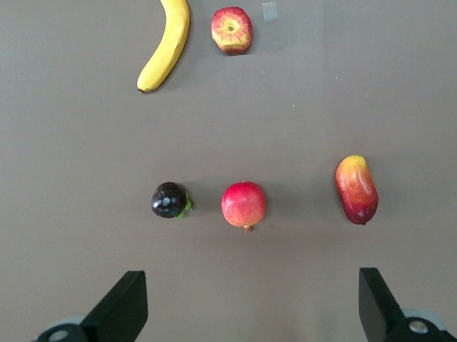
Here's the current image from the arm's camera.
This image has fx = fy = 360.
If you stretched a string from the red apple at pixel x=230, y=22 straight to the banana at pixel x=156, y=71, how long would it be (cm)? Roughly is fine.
About 15cm apart.
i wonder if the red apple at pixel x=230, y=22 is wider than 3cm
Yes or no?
Yes
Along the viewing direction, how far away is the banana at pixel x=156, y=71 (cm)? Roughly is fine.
Roughly 61cm.
